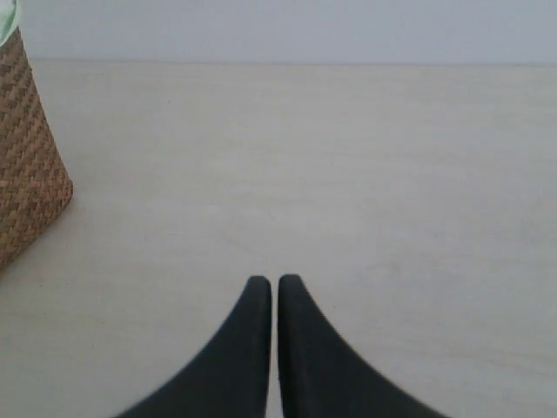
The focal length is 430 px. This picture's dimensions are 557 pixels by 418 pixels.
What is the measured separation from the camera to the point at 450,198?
1.294 feet

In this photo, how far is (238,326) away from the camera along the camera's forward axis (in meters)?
0.088

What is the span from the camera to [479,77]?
579mm

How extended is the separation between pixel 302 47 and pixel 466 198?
14.55 inches

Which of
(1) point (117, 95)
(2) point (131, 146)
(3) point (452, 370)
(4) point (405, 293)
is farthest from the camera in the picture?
(1) point (117, 95)

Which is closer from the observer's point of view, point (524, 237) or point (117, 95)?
point (524, 237)

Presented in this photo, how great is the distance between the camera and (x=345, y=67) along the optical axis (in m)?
0.646

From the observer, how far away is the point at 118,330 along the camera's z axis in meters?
0.312

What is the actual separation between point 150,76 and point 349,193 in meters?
0.421

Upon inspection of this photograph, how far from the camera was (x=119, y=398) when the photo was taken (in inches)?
10.74

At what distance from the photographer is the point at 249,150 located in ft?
1.596

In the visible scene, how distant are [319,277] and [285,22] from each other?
17.26 inches

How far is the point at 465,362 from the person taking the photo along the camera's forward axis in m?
0.274

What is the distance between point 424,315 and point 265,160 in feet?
0.774

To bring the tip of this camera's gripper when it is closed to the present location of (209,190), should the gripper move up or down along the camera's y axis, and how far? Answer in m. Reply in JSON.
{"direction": "up", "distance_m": 0.033}

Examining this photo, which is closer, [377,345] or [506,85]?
[377,345]

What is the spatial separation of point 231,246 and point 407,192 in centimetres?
17.2

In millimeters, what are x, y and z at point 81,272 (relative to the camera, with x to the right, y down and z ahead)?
(-162, 67, 359)

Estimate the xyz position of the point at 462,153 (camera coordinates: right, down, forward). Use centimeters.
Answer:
(19.2, -3.9, 44.7)

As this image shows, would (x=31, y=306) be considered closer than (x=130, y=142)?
Yes

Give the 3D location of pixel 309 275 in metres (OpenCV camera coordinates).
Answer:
(0.025, 0.066, 0.338)

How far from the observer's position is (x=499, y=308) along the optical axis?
0.302m

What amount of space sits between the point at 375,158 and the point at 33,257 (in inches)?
13.27

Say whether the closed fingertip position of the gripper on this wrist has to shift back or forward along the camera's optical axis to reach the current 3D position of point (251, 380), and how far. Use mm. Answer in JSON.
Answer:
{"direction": "back", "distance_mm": 51}

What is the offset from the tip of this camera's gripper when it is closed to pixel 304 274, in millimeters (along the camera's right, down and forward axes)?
(22, 34, 219)

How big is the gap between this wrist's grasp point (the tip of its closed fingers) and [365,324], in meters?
0.200

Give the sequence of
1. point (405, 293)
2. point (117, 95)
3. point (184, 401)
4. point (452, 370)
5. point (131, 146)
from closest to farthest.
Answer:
point (184, 401) < point (452, 370) < point (405, 293) < point (131, 146) < point (117, 95)
